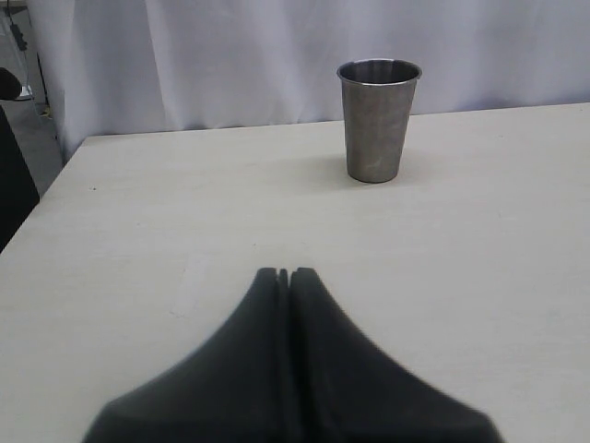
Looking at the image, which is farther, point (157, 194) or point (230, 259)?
point (157, 194)

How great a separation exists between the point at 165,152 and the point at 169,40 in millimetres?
149

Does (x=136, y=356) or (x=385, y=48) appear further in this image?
(x=385, y=48)

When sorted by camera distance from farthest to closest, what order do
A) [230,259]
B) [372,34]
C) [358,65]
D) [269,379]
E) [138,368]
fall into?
[372,34]
[358,65]
[230,259]
[138,368]
[269,379]

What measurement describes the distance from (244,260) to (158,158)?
0.26m

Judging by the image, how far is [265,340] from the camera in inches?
3.10

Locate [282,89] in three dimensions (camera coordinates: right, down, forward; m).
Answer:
(-0.015, -0.162, 0.658)

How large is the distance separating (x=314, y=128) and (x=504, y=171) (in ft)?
0.86

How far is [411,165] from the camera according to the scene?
55.4 cm

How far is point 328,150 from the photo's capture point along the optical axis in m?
0.60

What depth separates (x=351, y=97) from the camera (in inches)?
18.71

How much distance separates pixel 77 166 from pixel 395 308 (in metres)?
0.45

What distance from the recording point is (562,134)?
603 millimetres

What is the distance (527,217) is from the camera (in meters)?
0.45

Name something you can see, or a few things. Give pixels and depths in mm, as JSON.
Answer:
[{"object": "steel cup", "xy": [377, 119], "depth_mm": 474}]

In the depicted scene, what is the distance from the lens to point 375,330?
342mm

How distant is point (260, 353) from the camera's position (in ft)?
0.24

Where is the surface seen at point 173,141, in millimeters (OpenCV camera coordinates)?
(-171, -85, 652)
